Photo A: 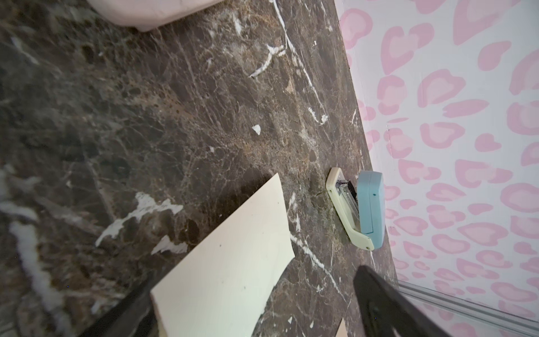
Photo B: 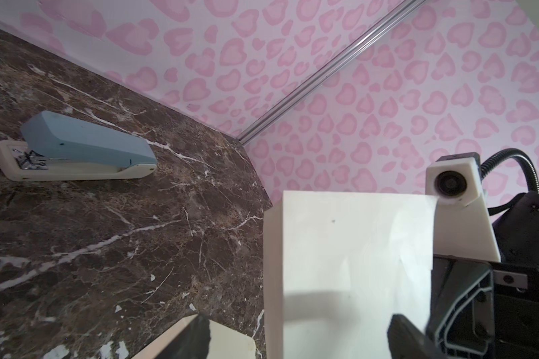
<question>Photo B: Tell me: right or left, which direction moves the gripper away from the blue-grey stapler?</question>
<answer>right</answer>
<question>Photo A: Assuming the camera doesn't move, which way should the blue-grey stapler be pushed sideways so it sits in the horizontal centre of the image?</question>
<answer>left</answer>
